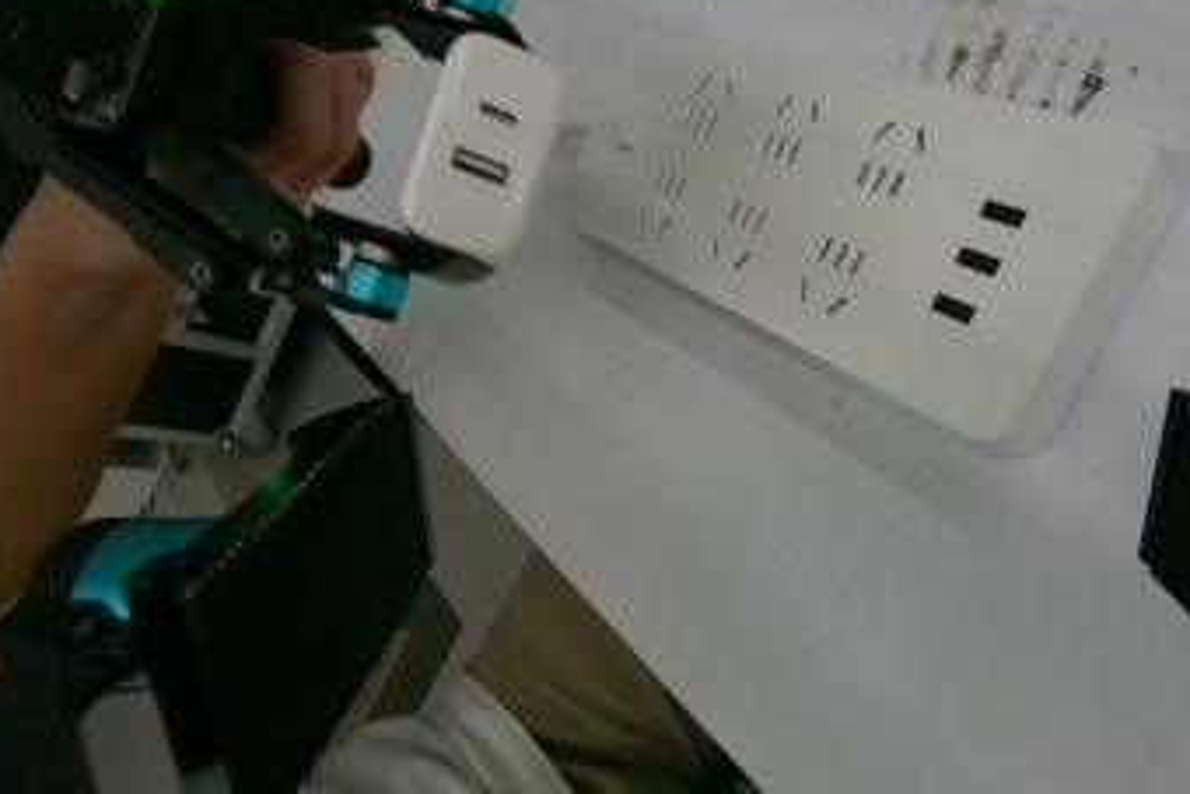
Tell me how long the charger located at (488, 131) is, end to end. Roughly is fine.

47 millimetres

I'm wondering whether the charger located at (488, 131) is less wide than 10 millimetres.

no

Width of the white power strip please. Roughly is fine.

84 millimetres

